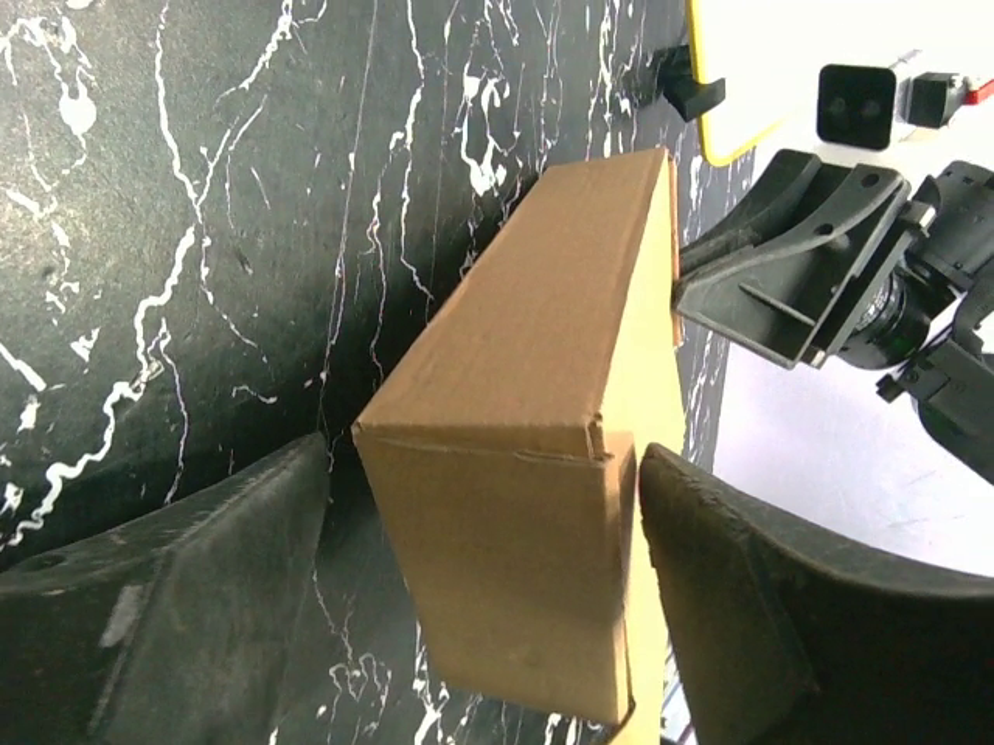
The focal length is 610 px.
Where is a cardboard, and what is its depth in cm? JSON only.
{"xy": [502, 438], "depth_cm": 11.5}
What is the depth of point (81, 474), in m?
0.115
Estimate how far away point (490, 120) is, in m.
0.220
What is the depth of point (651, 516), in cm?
12.9
